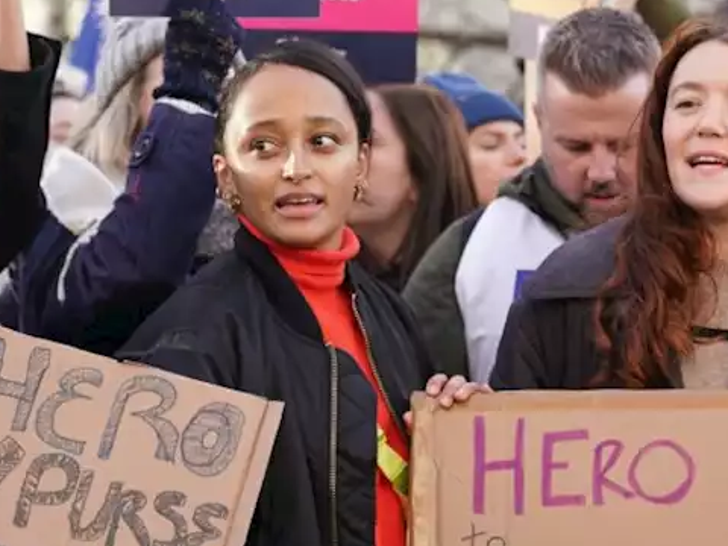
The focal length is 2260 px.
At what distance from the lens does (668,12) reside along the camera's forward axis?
40.2 feet

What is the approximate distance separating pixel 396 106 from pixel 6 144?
5.55ft

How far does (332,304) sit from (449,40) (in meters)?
11.9

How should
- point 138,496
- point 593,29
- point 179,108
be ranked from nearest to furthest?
point 138,496
point 179,108
point 593,29

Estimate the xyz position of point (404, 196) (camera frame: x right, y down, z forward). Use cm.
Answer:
(10, -20, 580)

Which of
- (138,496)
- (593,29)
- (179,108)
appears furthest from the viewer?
(593,29)

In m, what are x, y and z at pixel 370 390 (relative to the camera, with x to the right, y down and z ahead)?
(0.01, 0.19, 3.65)

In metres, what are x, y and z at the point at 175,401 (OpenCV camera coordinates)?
(-0.28, 0.19, 3.42)

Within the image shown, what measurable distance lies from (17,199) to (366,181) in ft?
2.53

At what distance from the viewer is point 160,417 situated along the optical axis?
3.42 meters

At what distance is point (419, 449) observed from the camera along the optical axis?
356 centimetres

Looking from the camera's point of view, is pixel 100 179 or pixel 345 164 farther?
pixel 100 179

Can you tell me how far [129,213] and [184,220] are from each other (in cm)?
10

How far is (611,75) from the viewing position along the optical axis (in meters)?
4.90

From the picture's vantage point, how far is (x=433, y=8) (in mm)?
26361

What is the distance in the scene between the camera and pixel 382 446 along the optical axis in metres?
3.66

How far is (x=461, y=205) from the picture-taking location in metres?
5.84

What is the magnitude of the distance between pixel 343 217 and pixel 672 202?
561mm

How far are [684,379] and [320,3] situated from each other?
6.22 feet

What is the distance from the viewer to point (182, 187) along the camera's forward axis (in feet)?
13.0

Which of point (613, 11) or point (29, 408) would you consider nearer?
point (29, 408)

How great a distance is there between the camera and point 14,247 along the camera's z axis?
4.30 m

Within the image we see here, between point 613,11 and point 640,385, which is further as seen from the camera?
point 613,11
